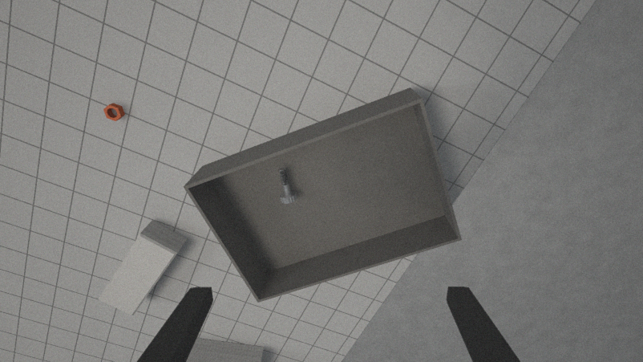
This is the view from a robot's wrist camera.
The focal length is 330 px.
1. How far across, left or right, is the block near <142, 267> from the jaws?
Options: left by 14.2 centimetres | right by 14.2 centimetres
left by 14.2 centimetres
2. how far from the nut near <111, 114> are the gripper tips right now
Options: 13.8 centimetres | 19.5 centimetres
19.5 centimetres
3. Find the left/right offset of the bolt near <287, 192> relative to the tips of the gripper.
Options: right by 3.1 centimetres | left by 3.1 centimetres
left by 3.1 centimetres
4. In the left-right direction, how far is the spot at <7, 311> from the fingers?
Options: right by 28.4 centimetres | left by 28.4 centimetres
left by 28.4 centimetres
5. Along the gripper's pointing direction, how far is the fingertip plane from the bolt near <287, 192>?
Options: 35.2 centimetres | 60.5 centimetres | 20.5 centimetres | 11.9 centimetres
11.9 centimetres
